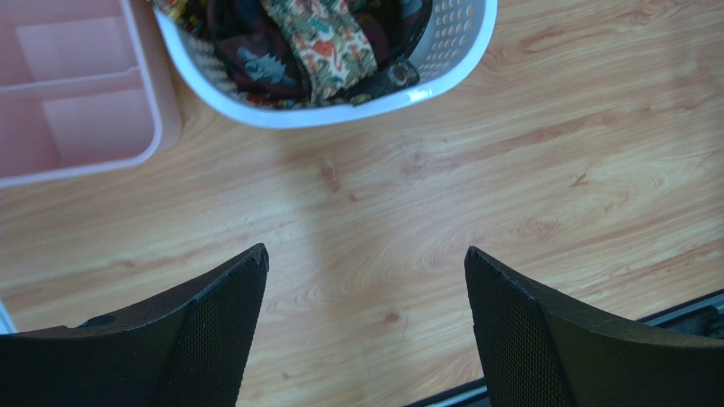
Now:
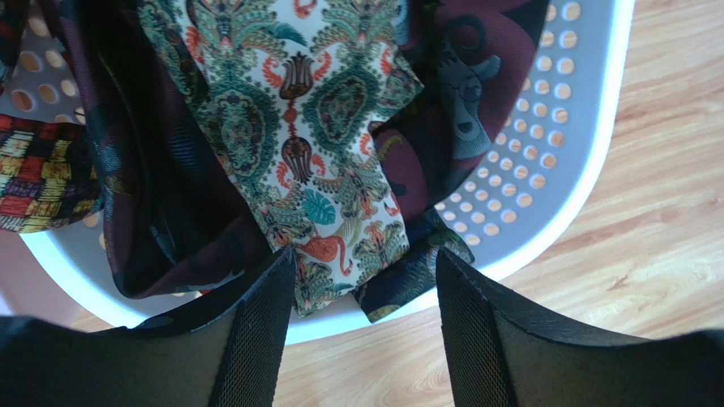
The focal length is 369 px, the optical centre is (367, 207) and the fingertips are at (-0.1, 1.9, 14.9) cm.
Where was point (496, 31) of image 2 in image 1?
out of view
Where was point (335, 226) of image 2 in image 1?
[330, 35]
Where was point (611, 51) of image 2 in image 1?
out of view
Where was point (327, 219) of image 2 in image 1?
[325, 30]
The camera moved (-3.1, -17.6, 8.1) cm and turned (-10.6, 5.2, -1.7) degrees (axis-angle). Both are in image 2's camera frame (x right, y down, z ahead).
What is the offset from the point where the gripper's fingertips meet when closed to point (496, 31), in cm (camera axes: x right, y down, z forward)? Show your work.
Same point in image 1: out of view, so can't triangulate
Depth by eye: about 13.4 cm
Right of the camera = (x - centre x) * depth / focal length = (496 - 367) * 13.4 / 369 = 4.7 cm
Down from the camera = (y - centre y) * depth / focal length = (31 - 207) * 13.4 / 369 = -6.4 cm
Offset = (right, down, depth) - fingertips = (4.7, -6.4, 13.4) - (-0.1, 1.9, 14.9) = (4.8, -8.3, -1.5) cm
Between the fingers? no
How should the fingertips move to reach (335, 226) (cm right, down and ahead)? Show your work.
Same point in image 1: (330, 35)
Lens distortion: small
Corrected for the turn = (330, 35) rotated by (10.6, -5.2, 1.7) degrees = (296, -62)
Parallax in y = -62 - 226 = -288 px
Pixels from centre = -62 - 207 = -269 px
Depth = (focal length * move down - pixels from centre * move ahead) / parallax = (369 * (-17.6) - (-269) * 8.1) / (-288) = (-6494.4 - (-2178.9)) / (-288) = -4315.5 / (-288) = 15.0 cm
Right of the camera = (x - centre x) * depth / focal length = (335 - 367) * 15.0 / 369 = -1.3 cm
Down from the camera = (y - centre y) * depth / focal length = (226 - 207) * 15.0 / 369 = 0.8 cm
Offset = (right, down, depth) - fingertips = (-1.3, 0.8, 15.0) - (-0.1, 1.9, 14.9) = (-1.2, -1.1, 0.1) cm
Between the fingers? maybe
